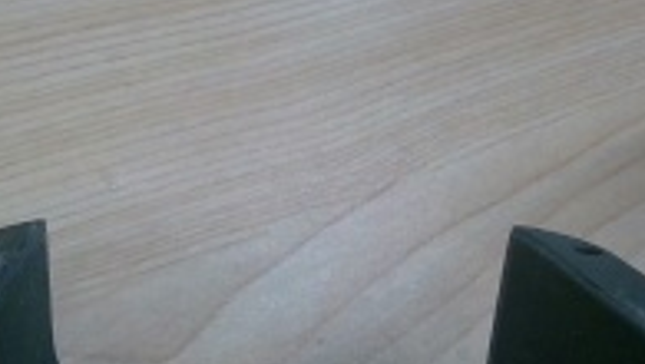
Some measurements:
**Question:** Estimate depth: the spot at pixel [362, 140].
[a] 298 mm
[b] 154 mm
**Answer:** b

**Question:** Is the smooth pale wood-grain table located at [253, 54] set back farther from the camera than the spot at pixel [41, 279]?
[a] Yes
[b] No
**Answer:** a

**Question:** i need the depth for the spot at pixel [226, 316]
[a] 437 mm
[b] 121 mm
[c] 185 mm
[d] 284 mm
**Answer:** b

**Question:** Tell me how far into the scene the spot at pixel [4, 200] sits, measured from the camera.
[a] 125 mm
[b] 59 mm
**Answer:** a

**Question:** In this picture, how far from the camera is the spot at pixel [418, 130]?
[a] 159 mm
[b] 87 mm
[c] 293 mm
[d] 540 mm
**Answer:** a

**Question:** Not the pixel distance, the real one: how far is the spot at pixel [41, 279] from the smooth pale wood-grain table located at [253, 54]?
[a] 89 mm
[b] 167 mm
**Answer:** a

**Question:** In the actual world, the spot at pixel [226, 316] is how far from the spot at pixel [223, 286] in mm?
**Answer:** 6 mm

**Question:** Between the spot at pixel [4, 200] and the spot at pixel [362, 140], how far is it?
[a] 279 mm
[b] 142 mm
[c] 73 mm
**Answer:** c

